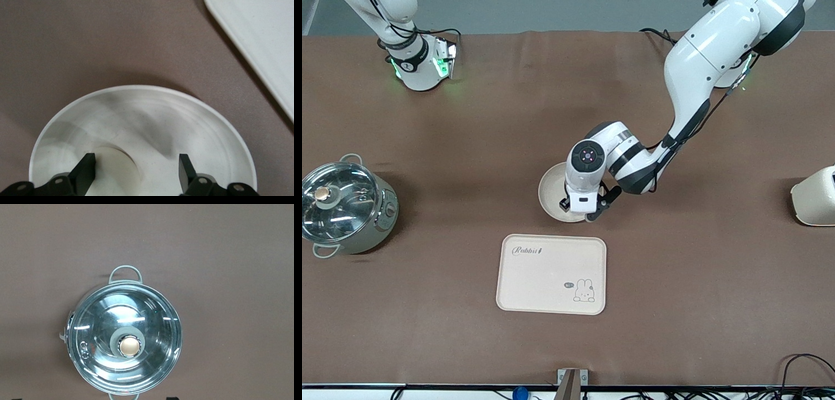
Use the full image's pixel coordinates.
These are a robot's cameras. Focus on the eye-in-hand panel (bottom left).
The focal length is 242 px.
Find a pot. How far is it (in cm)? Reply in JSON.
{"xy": [125, 344], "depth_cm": 45.3}
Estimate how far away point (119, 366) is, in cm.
56.0
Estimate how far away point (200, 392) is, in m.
0.671
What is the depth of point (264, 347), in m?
0.671
